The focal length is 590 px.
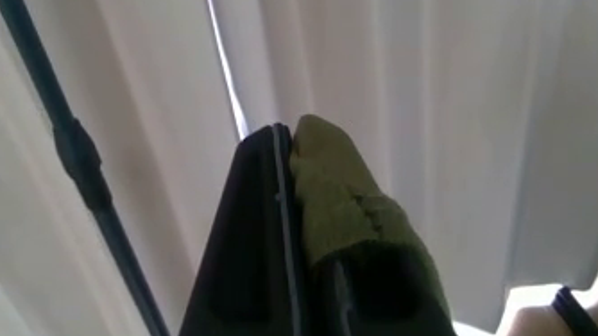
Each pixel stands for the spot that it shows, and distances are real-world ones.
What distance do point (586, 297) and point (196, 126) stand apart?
937 millimetres

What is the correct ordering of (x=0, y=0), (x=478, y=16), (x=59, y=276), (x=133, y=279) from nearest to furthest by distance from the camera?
(x=0, y=0)
(x=133, y=279)
(x=478, y=16)
(x=59, y=276)

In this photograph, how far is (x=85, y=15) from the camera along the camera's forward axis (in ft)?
2.053

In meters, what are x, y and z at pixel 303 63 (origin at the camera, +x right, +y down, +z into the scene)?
(0.002, -0.134, 0.739)

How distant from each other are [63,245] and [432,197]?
571 millimetres

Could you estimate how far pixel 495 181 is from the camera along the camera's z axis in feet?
3.056

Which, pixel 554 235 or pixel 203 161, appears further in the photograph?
pixel 554 235

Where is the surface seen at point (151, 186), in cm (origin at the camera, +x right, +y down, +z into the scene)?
(-21.2, 2.5, 81.3)

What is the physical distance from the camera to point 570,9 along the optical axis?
0.780 metres

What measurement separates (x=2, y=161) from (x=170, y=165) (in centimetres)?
21.6

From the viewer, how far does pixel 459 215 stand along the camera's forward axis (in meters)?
0.981

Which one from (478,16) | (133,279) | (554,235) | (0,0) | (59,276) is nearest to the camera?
(0,0)

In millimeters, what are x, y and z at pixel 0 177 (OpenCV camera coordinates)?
(-385, 12, 716)

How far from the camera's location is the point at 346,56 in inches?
28.40

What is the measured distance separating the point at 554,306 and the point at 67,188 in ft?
3.301

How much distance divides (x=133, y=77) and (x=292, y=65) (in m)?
0.197

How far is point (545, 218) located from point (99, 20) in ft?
2.725

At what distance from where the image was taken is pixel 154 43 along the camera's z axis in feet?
2.125

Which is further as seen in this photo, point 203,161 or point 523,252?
point 523,252

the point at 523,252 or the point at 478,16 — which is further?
the point at 523,252

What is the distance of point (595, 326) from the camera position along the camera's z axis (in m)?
1.184

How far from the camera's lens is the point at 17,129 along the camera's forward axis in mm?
677

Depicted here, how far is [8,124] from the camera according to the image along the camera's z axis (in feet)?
2.203
